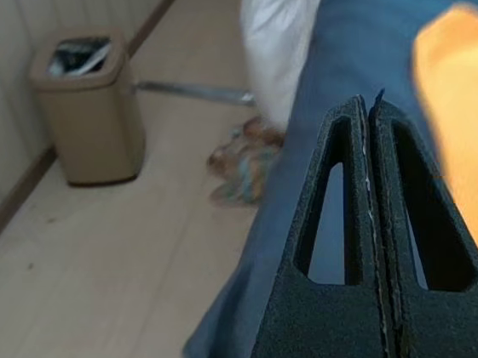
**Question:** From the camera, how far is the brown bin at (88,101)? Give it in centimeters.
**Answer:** 104

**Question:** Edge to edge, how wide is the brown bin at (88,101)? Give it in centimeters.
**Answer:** 16

